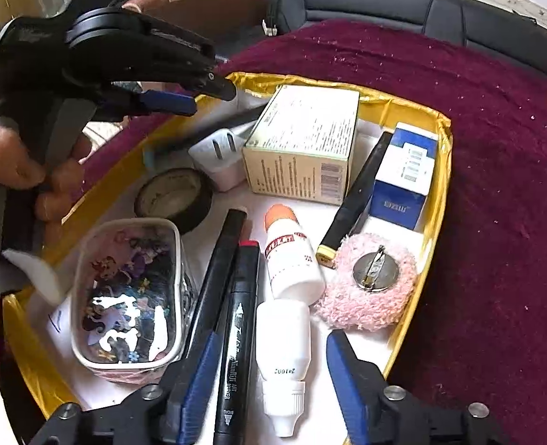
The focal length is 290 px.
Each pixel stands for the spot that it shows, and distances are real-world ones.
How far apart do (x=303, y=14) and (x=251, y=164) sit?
153.6 cm

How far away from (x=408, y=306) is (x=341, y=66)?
1.240ft

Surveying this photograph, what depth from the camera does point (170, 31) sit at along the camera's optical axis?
0.398 ft

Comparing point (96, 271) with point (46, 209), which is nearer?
point (46, 209)

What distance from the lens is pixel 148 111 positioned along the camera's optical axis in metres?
0.182

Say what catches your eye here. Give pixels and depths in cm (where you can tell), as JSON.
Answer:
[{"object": "small white bottle", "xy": [284, 359], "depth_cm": 12.0}, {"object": "white charger", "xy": [221, 154], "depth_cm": 21.4}, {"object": "black tape roll", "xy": [172, 201], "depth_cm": 20.9}, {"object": "clear pouch", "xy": [126, 298]}, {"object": "black marker", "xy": [233, 359], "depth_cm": 12.9}, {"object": "pink puff", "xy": [369, 283], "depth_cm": 13.2}]

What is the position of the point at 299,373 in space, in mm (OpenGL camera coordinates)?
(12, -66, -118)

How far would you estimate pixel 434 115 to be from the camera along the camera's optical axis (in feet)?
0.673

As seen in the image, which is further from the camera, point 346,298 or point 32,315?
point 32,315

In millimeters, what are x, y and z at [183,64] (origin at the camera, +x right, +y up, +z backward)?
(-49, 89, -140)

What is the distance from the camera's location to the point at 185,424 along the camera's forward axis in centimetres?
6.3

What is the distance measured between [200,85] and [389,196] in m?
0.142

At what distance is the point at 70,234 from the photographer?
19.0 centimetres

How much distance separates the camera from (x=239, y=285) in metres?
0.156

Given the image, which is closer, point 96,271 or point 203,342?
point 203,342

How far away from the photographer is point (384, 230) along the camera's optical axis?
0.605 feet

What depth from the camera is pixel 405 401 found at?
2.63 inches

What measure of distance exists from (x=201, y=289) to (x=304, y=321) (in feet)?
0.201
